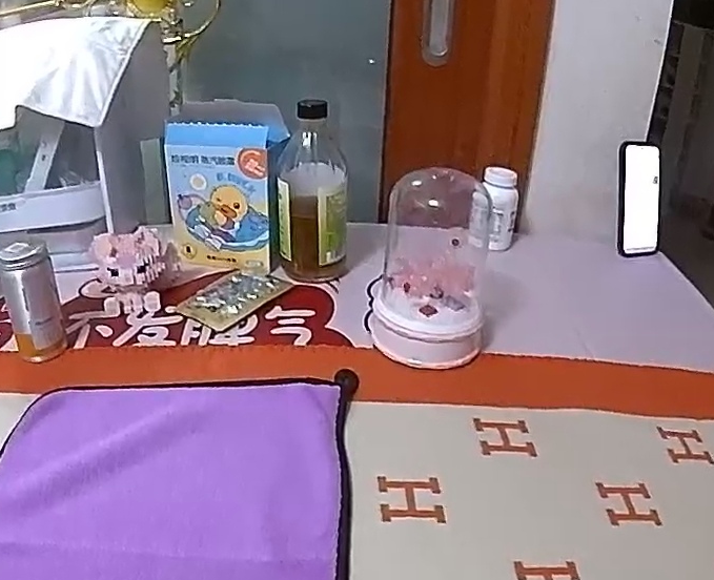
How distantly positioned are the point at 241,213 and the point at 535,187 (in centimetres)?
39.6

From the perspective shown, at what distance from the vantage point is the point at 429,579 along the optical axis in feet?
1.259

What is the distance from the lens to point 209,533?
403 mm

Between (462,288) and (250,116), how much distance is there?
290 millimetres

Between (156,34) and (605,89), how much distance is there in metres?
0.554

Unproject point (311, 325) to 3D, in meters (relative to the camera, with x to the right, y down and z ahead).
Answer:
(-0.045, 0.035, 0.639)

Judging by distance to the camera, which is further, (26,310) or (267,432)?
(26,310)

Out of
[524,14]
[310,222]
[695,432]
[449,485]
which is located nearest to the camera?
[449,485]

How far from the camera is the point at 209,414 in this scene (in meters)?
0.504

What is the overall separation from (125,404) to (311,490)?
0.187m

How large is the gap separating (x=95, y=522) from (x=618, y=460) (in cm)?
41.4

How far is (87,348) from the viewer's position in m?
0.595

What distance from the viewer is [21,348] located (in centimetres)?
57.0

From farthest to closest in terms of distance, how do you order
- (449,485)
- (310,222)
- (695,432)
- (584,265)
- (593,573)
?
(584,265) → (310,222) → (695,432) → (449,485) → (593,573)

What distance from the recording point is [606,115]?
0.797 metres

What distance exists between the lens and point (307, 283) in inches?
28.08

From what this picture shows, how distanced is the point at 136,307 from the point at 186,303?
0.180 feet

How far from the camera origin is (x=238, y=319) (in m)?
0.636

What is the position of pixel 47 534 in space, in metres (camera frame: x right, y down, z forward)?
(-0.220, 0.161, 0.391)

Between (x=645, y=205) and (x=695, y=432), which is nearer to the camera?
(x=695, y=432)

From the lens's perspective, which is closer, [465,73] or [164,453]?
[164,453]

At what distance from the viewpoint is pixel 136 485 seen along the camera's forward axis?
43.7 centimetres

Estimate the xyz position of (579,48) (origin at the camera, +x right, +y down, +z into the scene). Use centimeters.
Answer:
(27.7, -32.4, 75.5)
